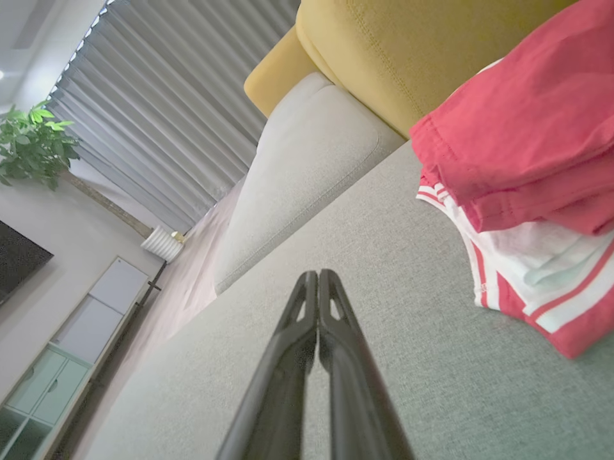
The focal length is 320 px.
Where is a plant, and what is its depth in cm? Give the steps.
Pixel: (33, 140)
Endpoints: (26, 112), (39, 183)
Span in the image = √((39 - 26)² + (183 - 112)²) = 72 px
Physical span ≈ 65.3 cm
Distance = focal length × physical span / span in the image = 320 × 65.3 / 72 = 290.2 cm
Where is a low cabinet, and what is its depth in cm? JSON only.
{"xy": [66, 357], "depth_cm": 203.4}
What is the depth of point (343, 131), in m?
0.730
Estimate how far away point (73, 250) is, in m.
2.886
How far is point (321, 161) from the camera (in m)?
0.690
